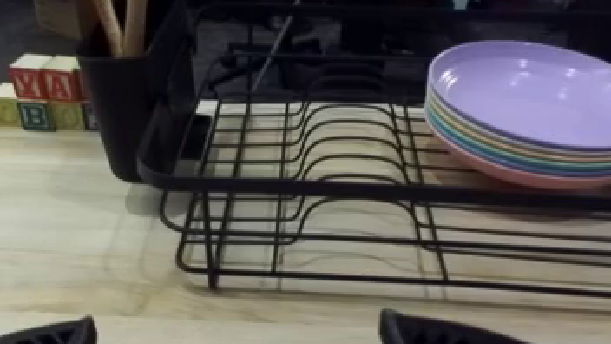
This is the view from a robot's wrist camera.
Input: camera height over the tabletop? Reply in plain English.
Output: The camera is 0.286 m above the tabletop.
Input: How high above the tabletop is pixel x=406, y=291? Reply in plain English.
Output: Relative to the tabletop, the height of pixel x=406, y=291 is 0.000 m.
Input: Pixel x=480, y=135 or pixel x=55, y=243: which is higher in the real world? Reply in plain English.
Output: The one that's higher is pixel x=480, y=135.
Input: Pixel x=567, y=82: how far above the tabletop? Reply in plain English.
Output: Pixel x=567, y=82 is 0.056 m above the tabletop.
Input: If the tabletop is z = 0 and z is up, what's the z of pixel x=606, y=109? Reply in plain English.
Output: Pixel x=606, y=109 is 0.051 m above the tabletop.
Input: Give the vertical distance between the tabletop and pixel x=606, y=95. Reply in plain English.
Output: Relative to the tabletop, the height of pixel x=606, y=95 is 0.056 m.
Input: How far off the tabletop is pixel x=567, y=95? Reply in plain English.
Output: Relative to the tabletop, the height of pixel x=567, y=95 is 0.049 m.
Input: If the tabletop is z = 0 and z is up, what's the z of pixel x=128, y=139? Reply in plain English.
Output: Pixel x=128, y=139 is 0.072 m above the tabletop.
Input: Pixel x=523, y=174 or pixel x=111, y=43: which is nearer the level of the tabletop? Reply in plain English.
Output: Of pixel x=523, y=174 and pixel x=111, y=43, pixel x=523, y=174 is lower.
